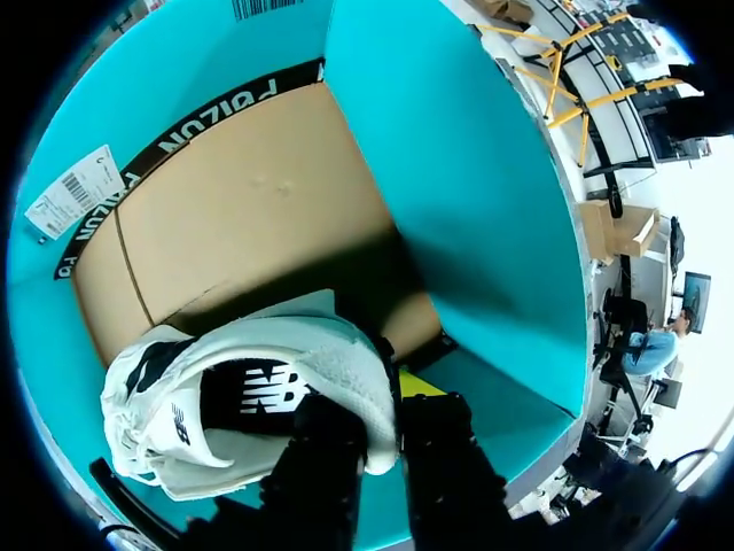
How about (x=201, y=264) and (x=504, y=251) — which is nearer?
(x=504, y=251)

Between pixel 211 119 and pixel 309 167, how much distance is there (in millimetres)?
108

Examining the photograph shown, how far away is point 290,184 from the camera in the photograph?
0.561 feet

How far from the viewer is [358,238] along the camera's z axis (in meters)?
0.190

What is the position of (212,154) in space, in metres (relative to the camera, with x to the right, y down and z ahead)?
(-0.149, -0.111, 0.147)

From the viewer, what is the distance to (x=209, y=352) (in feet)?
0.256

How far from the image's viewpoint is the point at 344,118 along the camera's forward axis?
17.2 cm

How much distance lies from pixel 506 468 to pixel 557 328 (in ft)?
0.229

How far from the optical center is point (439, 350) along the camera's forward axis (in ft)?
0.657

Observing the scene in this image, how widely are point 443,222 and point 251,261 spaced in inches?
5.75

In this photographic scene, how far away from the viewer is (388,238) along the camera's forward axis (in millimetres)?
195

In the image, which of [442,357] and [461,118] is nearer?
[461,118]

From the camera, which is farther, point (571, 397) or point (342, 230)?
point (342, 230)

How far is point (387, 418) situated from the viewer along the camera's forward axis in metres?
0.074

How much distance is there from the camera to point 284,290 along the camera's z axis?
7.12 inches

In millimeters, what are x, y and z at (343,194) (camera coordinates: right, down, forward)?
(-33, -70, 182)

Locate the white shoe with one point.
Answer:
(229, 389)

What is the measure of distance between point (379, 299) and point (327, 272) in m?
0.048
